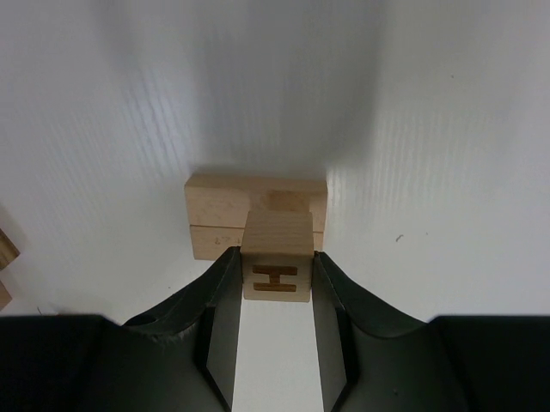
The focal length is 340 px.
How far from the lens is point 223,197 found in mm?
179

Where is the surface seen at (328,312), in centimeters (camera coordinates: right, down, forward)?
(1.3, 2.8, 9.3)

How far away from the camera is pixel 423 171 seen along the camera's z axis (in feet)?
0.581

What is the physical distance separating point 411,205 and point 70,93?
0.187m

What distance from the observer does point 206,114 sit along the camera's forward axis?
0.553 ft

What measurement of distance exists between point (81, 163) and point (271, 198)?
4.31 inches

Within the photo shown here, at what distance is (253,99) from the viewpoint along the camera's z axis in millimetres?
163

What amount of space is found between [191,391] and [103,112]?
15.5cm

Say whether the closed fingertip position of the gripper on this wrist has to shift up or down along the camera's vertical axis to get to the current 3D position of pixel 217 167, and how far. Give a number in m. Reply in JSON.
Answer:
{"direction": "up", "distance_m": 0.045}

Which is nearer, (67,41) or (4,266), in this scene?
(67,41)

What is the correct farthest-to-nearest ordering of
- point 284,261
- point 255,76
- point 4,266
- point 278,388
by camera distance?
point 278,388, point 4,266, point 255,76, point 284,261

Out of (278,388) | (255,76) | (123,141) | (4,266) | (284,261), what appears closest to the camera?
(284,261)

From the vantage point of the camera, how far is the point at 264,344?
0.259 m

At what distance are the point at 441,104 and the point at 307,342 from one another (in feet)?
0.610

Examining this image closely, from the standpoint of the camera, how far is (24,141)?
0.183 m

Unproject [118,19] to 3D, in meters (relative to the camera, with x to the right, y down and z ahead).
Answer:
(-0.073, -0.085, 0.149)

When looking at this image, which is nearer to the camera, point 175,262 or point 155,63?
point 155,63

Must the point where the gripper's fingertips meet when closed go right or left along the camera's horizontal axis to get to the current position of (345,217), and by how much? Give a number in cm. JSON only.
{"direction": "right", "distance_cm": 3.9}

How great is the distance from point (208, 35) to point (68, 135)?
0.094 meters

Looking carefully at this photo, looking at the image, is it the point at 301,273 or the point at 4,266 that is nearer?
the point at 301,273

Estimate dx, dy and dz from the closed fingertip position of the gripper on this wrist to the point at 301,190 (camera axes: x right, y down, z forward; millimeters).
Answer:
(13, -31, 25)

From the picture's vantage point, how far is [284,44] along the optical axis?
15.0 cm

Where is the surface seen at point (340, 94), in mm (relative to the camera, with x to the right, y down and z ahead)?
(28, -55, 160)

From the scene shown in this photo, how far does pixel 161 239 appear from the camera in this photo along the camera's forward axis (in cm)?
21.2

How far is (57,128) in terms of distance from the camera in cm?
17.7

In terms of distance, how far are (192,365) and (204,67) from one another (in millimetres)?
135

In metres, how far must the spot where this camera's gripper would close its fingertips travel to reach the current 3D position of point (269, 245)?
0.012
